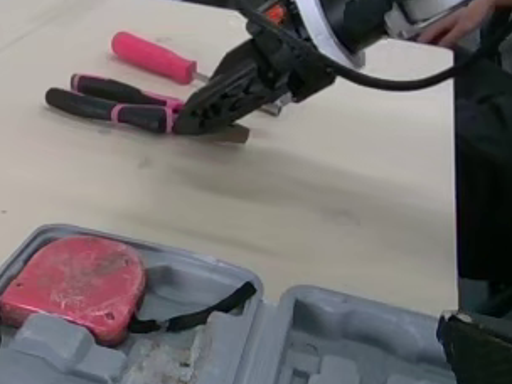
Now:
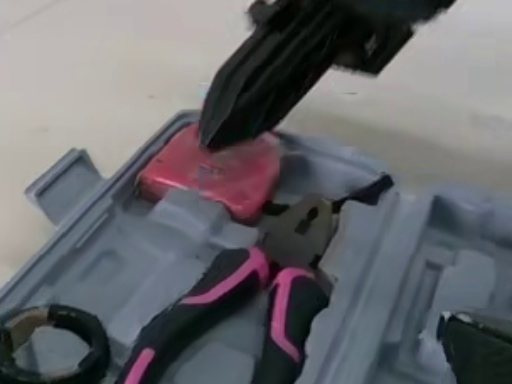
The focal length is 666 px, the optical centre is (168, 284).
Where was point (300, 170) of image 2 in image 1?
[166, 283]
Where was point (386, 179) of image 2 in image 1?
[249, 286]
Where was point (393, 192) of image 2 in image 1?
[256, 300]
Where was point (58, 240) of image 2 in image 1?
out of view
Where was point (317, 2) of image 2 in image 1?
moved
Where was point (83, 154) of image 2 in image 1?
out of view
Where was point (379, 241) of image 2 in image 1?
[246, 354]
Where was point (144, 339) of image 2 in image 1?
out of view
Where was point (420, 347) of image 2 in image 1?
out of view
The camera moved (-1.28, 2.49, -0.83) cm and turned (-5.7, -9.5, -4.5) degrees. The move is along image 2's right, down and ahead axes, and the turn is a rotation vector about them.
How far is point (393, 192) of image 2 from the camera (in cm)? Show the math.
Same point in image 1: (256, 300)
Lens distortion: small
Corrected for the turn = (256, 300) rotated by (5.7, 9.5, 4.5) degrees = (373, 245)
Disparity in y = 245 − 192 = 53 px
Pixels from centre = 245 − 284 = -39 px
Depth = (focal length × move down − pixels from centre × move ahead) ÷ disparity = (666 × 2.49 − (-39) × (-0.83)) ÷ 53 = (1658.34 − 32.37) ÷ 53 = 1625.97 ÷ 53 = 30.7 cm
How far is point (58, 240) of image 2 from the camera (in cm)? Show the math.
Same point in image 1: out of view, so can't triangulate
Depth by eye ≈ 27.9 cm
